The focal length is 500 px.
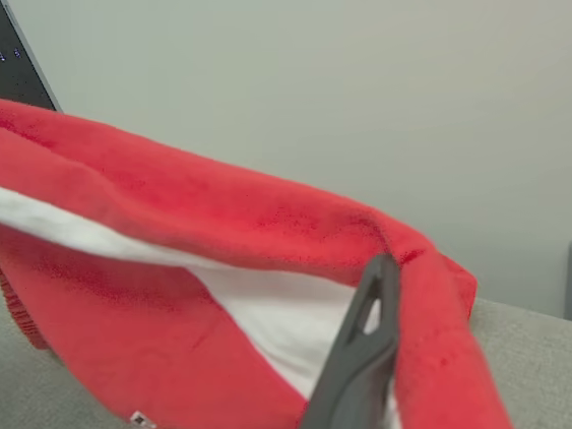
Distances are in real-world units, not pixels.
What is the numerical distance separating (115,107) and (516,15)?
0.69 m

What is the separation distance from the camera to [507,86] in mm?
447

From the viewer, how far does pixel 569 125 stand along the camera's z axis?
0.43 m

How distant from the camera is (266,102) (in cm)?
67.3

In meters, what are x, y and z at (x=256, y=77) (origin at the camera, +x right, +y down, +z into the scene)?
(-0.034, -0.172, 0.662)

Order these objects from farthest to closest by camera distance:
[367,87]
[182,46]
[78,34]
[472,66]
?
[78,34] > [182,46] > [367,87] > [472,66]

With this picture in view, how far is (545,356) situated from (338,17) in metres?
0.42

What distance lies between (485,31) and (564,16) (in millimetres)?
72

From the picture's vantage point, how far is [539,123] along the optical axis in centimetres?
44.3

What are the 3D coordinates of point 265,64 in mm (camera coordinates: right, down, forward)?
(-22, -183, 639)

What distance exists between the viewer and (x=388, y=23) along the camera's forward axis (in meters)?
0.50

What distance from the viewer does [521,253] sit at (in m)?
0.53

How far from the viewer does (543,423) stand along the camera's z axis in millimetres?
206

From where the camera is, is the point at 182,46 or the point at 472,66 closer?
the point at 472,66

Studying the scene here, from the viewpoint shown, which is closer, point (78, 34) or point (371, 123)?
point (371, 123)

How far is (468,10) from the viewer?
0.44 m

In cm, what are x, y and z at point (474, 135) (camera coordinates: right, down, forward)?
(19.4, -8.4, 49.4)

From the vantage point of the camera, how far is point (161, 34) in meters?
0.74

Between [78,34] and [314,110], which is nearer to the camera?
[314,110]

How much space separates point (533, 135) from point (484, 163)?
63 millimetres

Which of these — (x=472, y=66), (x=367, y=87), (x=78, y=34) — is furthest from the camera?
(x=78, y=34)

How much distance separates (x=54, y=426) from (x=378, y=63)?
0.43 m
